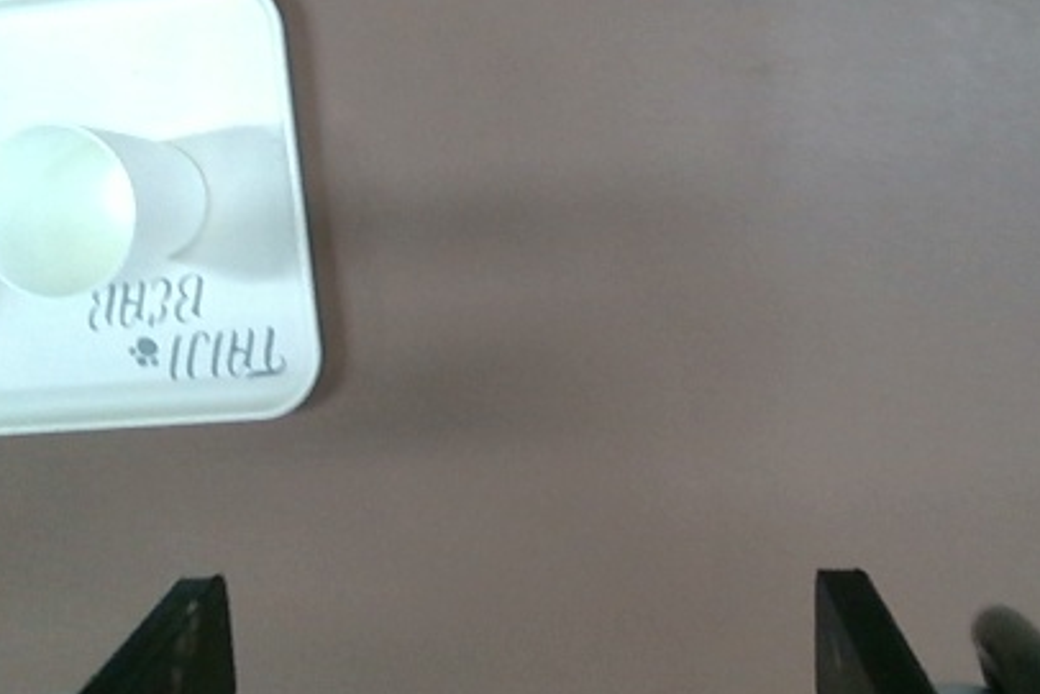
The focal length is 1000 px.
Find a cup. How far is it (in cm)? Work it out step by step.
Location: (49, 208)
Opposite edges: (87, 126), (87, 290)
Apparent size = 290 - 126 = 164 px
True size: about 7.3 cm
Depth = focal length * true size / apparent size = 1000 * 7.3 / 164 = 44.5 cm
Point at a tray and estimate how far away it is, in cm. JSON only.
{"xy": [147, 34], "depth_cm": 48.5}
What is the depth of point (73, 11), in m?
0.49
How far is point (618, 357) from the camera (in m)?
0.47
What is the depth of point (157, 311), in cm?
49.9
